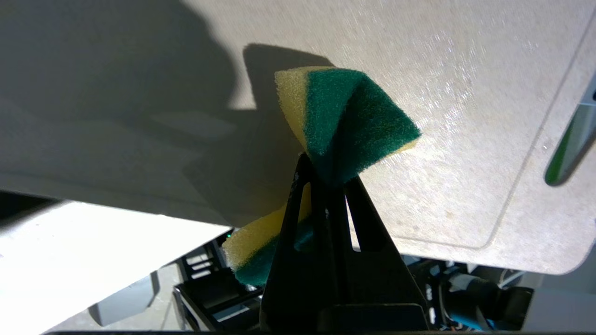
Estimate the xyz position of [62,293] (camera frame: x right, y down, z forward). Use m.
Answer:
(-0.196, 0.103, 0.251)

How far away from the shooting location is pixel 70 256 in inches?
9.68

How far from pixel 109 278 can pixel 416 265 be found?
48.8cm

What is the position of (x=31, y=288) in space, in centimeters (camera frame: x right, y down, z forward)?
(-21.1, 9.3, 23.8)

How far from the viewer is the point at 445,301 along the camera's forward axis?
21.23 inches

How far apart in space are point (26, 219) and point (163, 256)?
10.9 cm

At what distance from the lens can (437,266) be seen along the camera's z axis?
1.842 feet

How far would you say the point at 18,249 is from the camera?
226 mm

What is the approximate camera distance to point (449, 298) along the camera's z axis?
0.534 meters

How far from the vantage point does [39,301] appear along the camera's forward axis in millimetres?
244

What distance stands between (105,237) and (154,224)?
0.039 metres

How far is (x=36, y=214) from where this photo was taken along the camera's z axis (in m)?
0.226

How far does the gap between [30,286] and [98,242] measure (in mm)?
55

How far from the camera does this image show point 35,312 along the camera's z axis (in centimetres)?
24.5

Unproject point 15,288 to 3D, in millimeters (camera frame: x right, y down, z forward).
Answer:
(-217, 90, 232)

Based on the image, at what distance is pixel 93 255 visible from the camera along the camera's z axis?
256 mm

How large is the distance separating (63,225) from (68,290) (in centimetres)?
6.1
